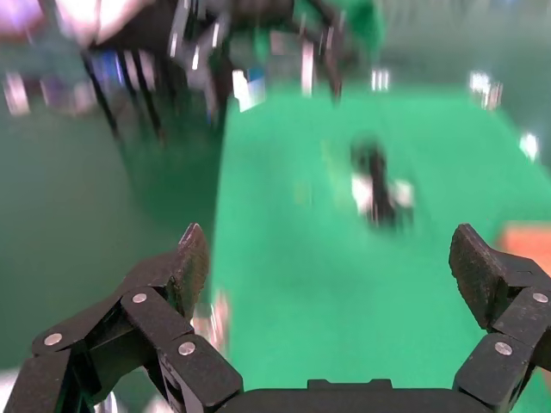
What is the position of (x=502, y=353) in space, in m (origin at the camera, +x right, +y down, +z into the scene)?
(0.047, 0.031, 0.074)

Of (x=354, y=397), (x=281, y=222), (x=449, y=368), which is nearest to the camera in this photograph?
(x=354, y=397)

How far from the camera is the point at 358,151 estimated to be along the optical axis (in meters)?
0.674

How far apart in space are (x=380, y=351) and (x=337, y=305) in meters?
0.075

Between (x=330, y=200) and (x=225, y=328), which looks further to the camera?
(x=330, y=200)

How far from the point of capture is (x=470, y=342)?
16.69 inches

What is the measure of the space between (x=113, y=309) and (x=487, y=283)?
0.355 ft

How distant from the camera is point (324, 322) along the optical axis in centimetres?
45.0

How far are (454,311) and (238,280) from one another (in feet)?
0.907

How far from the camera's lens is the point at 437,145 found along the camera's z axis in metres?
0.682

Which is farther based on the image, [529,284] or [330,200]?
[330,200]

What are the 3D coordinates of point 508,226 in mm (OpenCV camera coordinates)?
(354, 31, 543)

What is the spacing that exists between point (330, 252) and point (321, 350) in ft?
0.461

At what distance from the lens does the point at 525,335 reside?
7.9 centimetres

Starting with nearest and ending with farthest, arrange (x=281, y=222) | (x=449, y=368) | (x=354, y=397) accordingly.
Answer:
(x=354, y=397)
(x=449, y=368)
(x=281, y=222)

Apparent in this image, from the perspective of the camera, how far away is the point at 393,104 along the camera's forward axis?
2.557 feet

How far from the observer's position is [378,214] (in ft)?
1.856

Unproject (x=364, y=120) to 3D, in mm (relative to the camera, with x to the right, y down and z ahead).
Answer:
(178, -173, 741)

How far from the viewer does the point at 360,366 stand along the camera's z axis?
41.3 cm

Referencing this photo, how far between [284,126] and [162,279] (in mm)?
643

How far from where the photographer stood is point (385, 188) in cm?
60.7

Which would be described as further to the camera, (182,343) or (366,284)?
(366,284)

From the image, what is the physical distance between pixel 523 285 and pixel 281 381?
0.355 meters
